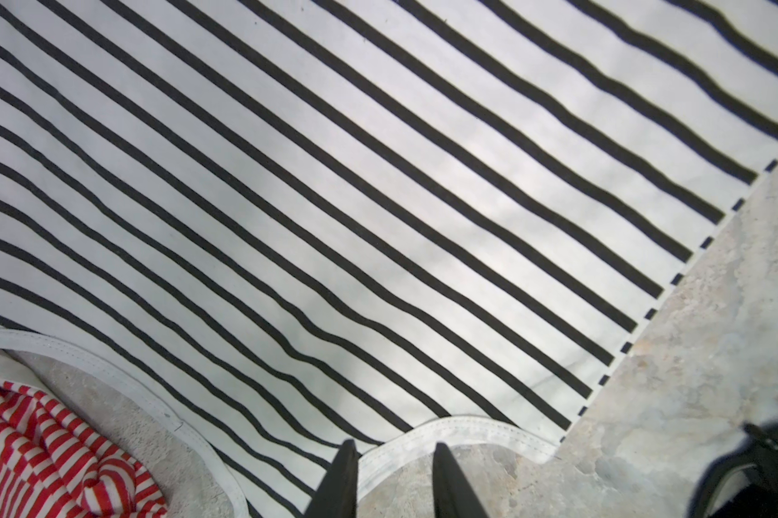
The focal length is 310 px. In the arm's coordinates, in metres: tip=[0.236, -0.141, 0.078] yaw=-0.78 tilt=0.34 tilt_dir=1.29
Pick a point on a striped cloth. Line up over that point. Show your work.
Striped cloth: at (360, 220)
Going straight down, the gripper lands at: (413, 354)
Gap right in the image ≈ -0.027 m
Gap up in the image ≈ 0.067 m
Image right, in the arm's axes = (cos(yaw), sin(yaw)) = (cos(-0.78), sin(-0.78)) = (0.711, -0.703)
Image up, in the arm's axes = (-sin(yaw), cos(yaw)) = (0.703, 0.711)
Move = gap right × image right + gap up × image up = -0.027 × (0.711, -0.703) + 0.067 × (0.703, 0.711) = (0.028, 0.067) m
New position = tip + move = (0.236, -0.141) + (0.028, 0.067) = (0.264, -0.074) m
Length of the move = √(0.028² + 0.067²) = 0.073 m
Lined up to begin with (within 0.02 m)? 0.073 ≥ 0.02, so no
